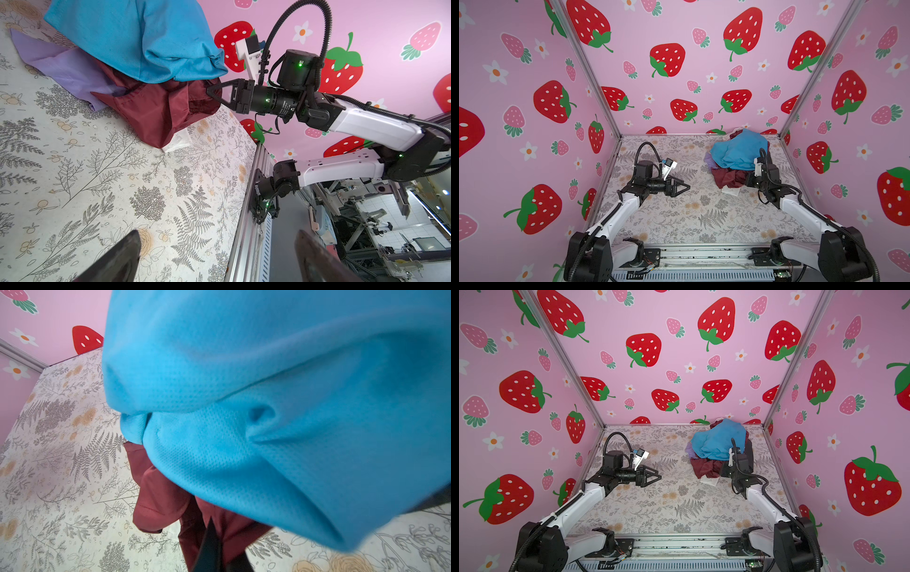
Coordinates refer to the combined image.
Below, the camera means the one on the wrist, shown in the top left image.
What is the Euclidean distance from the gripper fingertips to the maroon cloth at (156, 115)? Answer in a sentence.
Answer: Measured at the fingertips, my distance to the maroon cloth at (156, 115) is 258 millimeters.
